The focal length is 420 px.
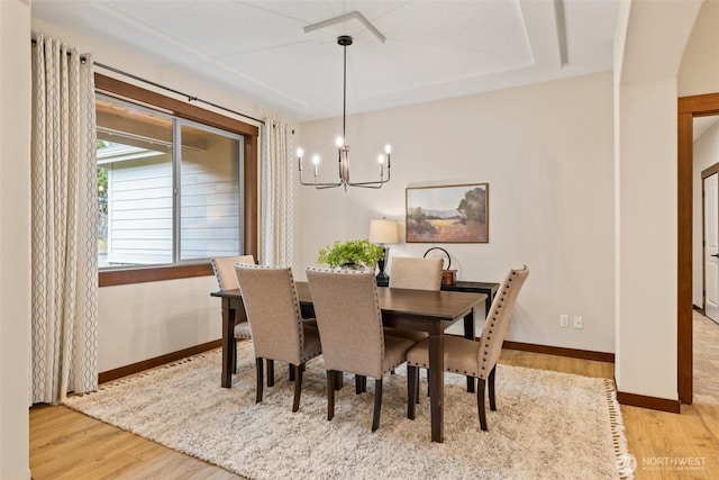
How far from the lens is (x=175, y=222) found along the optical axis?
409 cm

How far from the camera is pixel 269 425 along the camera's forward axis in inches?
101

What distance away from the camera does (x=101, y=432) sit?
2.50 meters

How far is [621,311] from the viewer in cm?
287

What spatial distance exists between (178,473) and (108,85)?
2958mm

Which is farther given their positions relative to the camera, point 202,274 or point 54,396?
point 202,274

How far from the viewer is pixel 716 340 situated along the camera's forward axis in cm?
443

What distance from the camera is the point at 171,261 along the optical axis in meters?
4.07

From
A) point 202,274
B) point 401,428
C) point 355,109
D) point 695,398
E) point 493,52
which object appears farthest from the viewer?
point 355,109

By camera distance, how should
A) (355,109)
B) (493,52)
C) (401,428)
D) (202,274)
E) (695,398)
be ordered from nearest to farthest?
(401,428), (695,398), (493,52), (202,274), (355,109)

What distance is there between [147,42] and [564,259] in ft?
13.5

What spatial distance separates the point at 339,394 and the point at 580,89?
3504mm

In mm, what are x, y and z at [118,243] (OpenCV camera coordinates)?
(-2162, 30, 3754)

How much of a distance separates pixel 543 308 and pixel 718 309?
105 inches

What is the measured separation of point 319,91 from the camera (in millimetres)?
4539

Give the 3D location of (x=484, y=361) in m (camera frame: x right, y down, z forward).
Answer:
(0.72, 0.70, 2.41)

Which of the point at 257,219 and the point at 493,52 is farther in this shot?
the point at 257,219

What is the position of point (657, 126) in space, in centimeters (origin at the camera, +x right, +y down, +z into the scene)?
(197, -75, 276)

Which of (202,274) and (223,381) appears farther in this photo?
(202,274)

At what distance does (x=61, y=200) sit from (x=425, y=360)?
8.94 feet

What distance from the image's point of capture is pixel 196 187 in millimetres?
4379

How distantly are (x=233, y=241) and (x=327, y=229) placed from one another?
4.02 ft

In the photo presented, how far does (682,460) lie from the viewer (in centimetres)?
215
